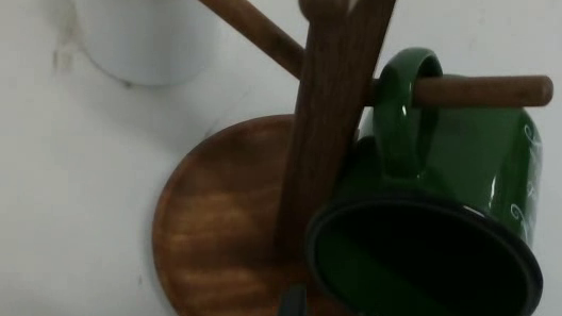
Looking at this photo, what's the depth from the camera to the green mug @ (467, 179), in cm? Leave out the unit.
22

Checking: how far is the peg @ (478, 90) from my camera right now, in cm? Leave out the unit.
20

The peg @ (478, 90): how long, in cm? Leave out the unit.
4

